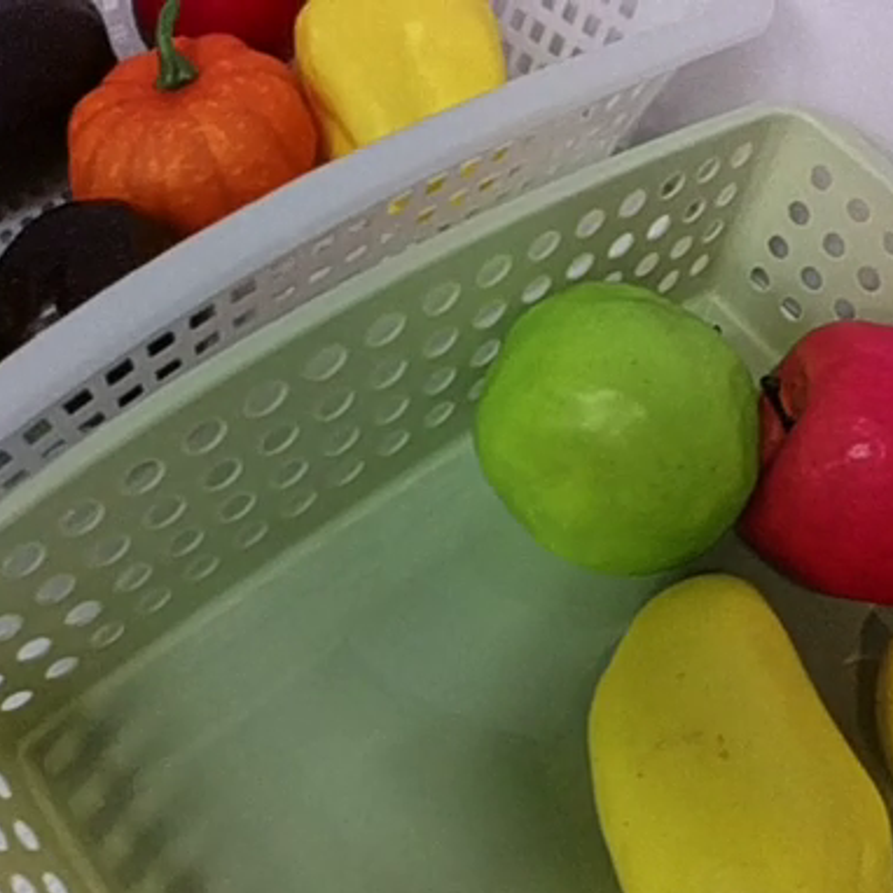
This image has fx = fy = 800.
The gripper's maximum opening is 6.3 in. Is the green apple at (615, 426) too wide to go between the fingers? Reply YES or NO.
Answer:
NO
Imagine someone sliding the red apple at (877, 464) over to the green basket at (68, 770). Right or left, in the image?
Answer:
left
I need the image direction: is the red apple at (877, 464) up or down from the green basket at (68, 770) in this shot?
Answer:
up
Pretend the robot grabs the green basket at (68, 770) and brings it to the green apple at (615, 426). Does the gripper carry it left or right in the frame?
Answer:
right
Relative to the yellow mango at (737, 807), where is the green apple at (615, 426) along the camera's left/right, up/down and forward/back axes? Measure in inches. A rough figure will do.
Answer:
1 to the left / 3 up / 1 forward
